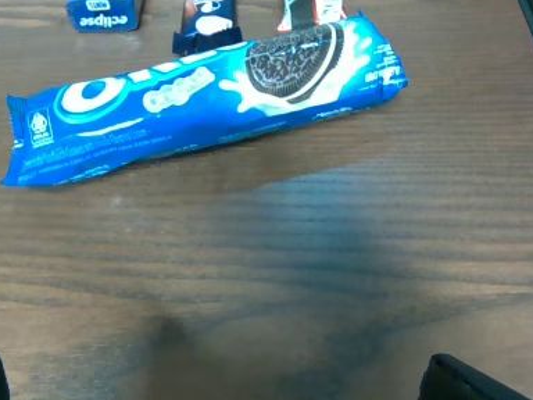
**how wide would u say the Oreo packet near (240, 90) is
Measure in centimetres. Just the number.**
4.0

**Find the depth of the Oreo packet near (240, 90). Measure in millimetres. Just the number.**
193

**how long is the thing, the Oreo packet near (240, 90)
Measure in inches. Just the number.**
6.7

